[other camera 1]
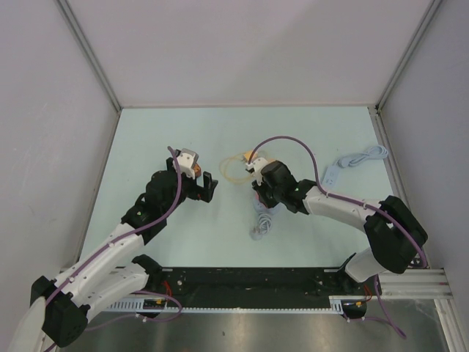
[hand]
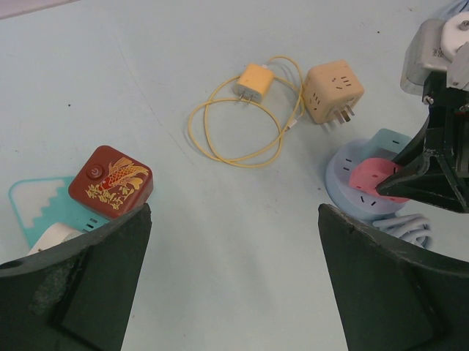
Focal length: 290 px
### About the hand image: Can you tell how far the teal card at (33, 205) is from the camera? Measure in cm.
~33 centimeters.

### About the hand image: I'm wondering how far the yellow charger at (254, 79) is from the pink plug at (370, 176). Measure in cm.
~20 centimeters.

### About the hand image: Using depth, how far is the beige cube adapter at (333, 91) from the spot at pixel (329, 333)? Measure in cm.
~28 centimeters.

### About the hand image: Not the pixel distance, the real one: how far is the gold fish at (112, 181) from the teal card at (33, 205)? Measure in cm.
~15 centimeters.

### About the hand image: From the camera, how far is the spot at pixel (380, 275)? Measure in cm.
~8 centimeters.

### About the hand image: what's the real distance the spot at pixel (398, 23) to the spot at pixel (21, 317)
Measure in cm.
~62 centimeters.

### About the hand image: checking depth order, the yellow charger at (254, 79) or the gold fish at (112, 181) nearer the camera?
The gold fish.

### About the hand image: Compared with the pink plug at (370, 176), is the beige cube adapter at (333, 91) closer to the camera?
No.

